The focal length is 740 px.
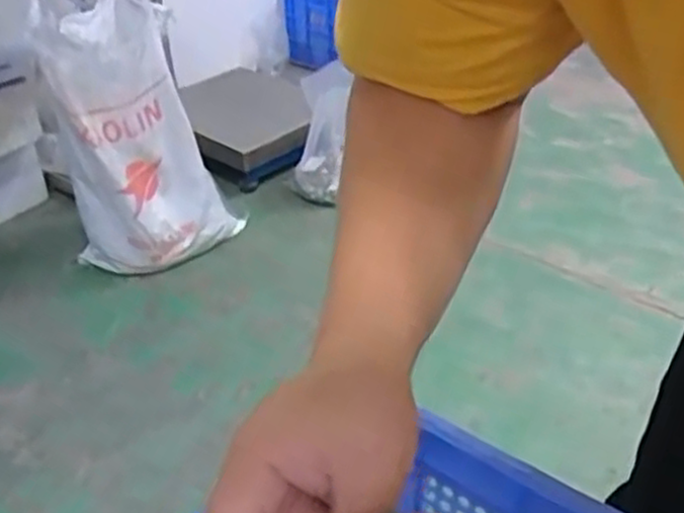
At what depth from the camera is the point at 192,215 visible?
1.500 m

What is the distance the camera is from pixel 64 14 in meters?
1.203

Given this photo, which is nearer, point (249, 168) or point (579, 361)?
point (579, 361)

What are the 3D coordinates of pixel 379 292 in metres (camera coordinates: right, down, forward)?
(0.016, 0.016, 0.322)

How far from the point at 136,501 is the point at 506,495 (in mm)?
815

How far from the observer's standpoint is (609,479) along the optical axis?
3.858 ft

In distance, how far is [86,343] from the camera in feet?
4.645

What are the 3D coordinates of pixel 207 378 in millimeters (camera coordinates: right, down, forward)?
(-244, 223, 1315)

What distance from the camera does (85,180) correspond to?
1384 mm

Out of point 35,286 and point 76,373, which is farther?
point 35,286

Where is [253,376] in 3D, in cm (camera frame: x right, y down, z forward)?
(-16.4, 22.2, 134.1)

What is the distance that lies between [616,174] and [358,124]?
5.148 ft

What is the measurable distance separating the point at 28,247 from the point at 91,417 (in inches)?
21.18

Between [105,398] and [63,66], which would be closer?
[63,66]

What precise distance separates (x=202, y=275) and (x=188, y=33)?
0.712 meters

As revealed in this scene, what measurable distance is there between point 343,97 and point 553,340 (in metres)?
0.680

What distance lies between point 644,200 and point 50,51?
1289 millimetres

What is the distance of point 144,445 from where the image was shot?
3.917ft

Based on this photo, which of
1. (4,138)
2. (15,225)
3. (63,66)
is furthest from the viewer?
(15,225)

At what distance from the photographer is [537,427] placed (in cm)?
124.3

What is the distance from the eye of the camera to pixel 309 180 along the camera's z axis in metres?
1.700

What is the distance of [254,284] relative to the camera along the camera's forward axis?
4.981 ft

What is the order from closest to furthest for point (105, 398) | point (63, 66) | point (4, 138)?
point (63, 66), point (105, 398), point (4, 138)
